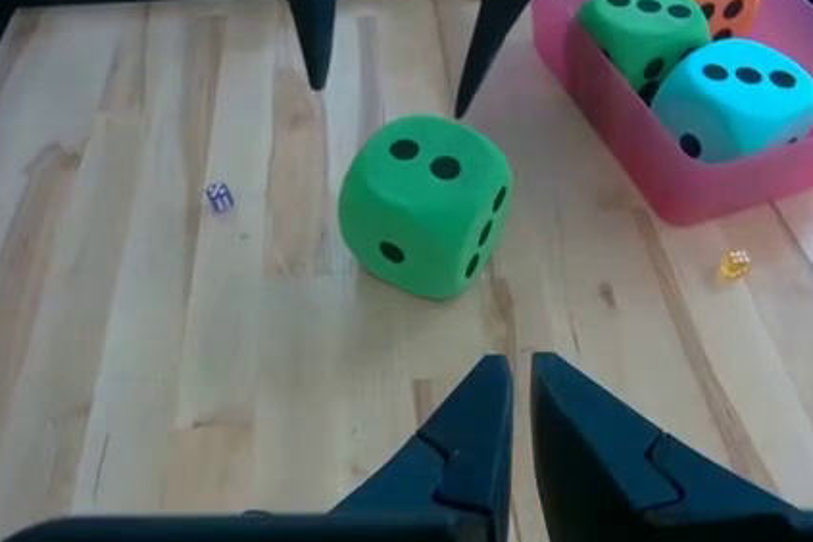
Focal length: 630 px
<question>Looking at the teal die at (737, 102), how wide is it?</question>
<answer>~3.7 inches</answer>
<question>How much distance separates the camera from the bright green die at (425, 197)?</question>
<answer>~13.2 inches</answer>
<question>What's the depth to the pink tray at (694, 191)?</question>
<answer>~15.7 inches</answer>
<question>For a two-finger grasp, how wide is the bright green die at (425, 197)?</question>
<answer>~3.7 inches</answer>
